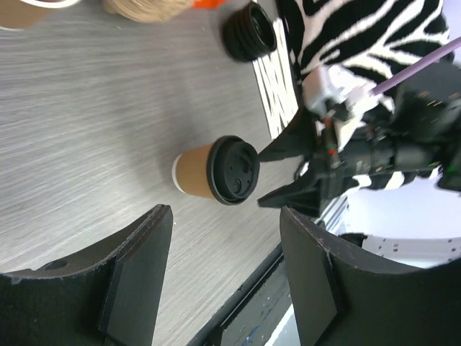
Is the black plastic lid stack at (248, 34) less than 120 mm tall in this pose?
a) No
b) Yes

b

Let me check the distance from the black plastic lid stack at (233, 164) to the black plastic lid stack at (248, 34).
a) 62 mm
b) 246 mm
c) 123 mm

b

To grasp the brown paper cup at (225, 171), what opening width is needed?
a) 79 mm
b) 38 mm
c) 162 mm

a

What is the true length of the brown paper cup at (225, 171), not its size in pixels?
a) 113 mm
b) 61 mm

a

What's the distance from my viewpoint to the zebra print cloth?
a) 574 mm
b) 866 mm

a

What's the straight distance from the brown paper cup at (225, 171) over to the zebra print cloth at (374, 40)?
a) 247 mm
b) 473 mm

b

